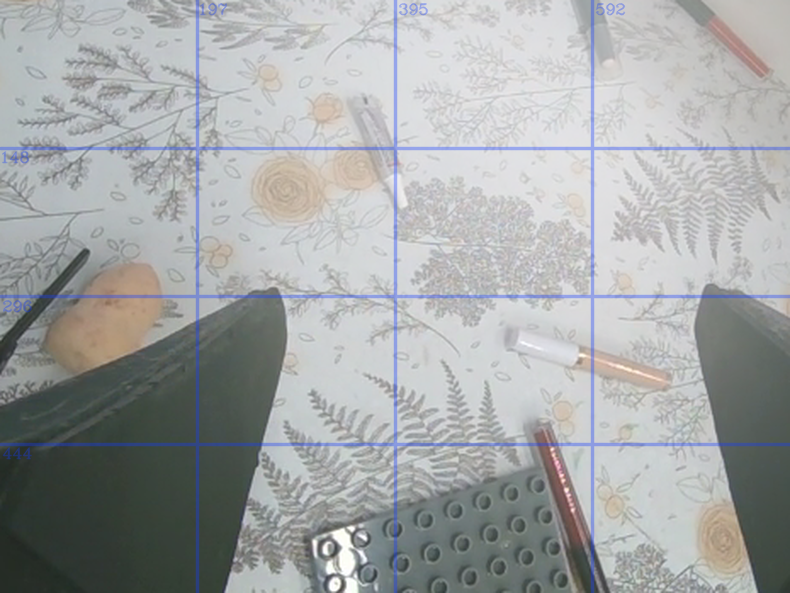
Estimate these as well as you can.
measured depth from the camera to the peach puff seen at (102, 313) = 31.3 cm
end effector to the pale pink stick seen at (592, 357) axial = 12.8 cm
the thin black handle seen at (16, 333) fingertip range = 27.7 cm
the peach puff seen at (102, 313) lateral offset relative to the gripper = left 17.0 cm
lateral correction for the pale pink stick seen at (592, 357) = right
